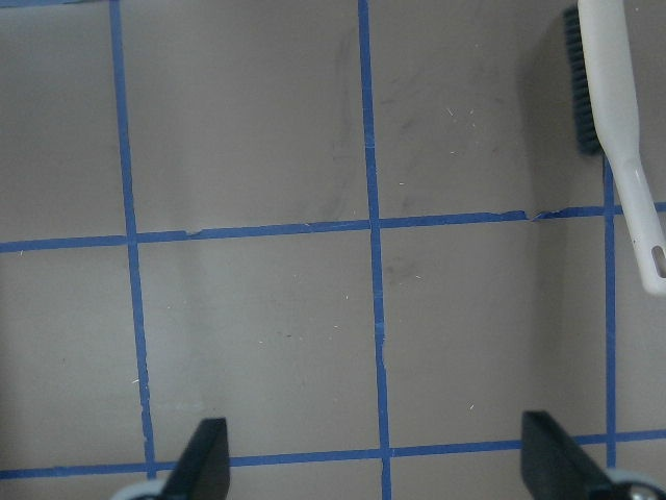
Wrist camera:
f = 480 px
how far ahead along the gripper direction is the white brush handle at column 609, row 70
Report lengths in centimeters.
Approx. 28.6 cm.
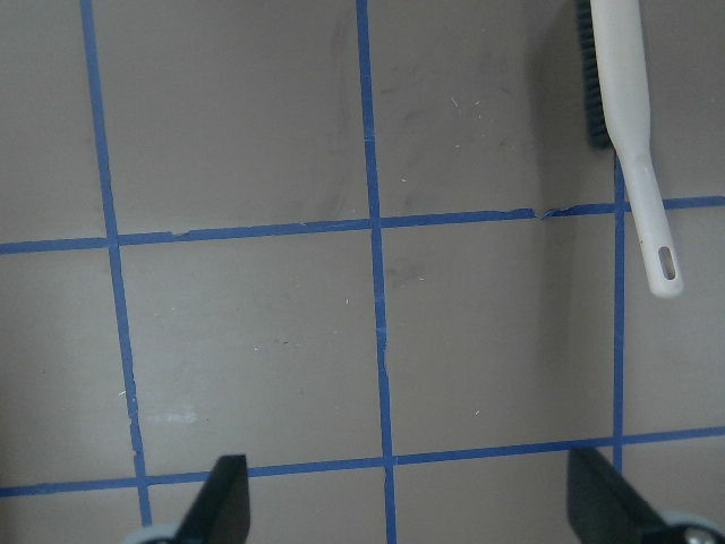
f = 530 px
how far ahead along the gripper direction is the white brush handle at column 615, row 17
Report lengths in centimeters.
Approx. 29.9 cm.
